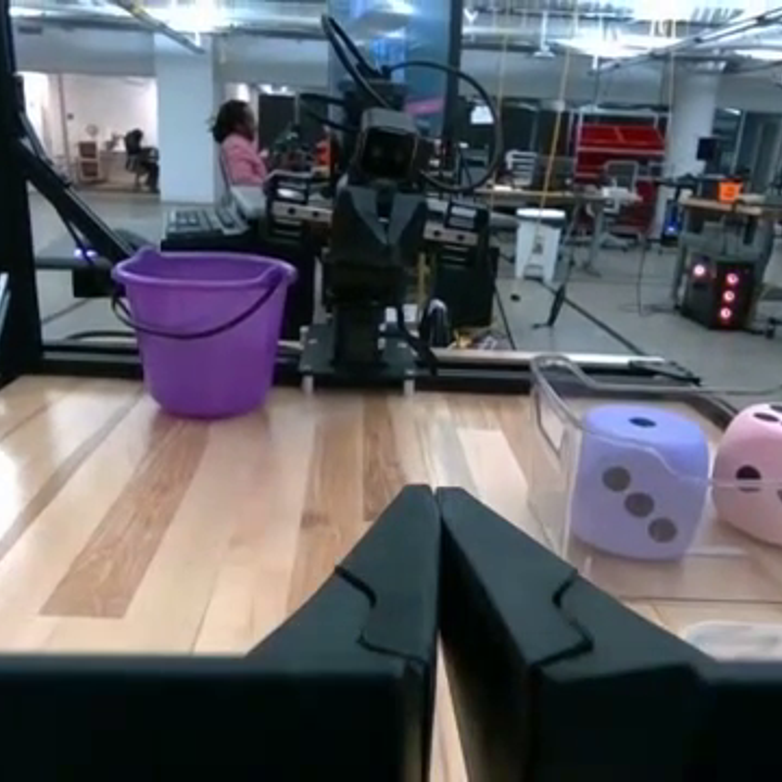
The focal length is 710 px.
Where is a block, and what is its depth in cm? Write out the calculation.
Position in the image: (637, 502)
Opposite edges: (627, 557), (654, 409)
Size in pixels = √((654 - 627)² + (557 - 409)²) = 150 px
True size ≈ 9.9 cm
Distance = focal length × true size / size in pixels = 710 × 9.9 / 150 = 46.9 cm
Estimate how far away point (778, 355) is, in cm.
436.1
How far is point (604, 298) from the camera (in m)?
5.389
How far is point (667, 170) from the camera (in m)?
5.226
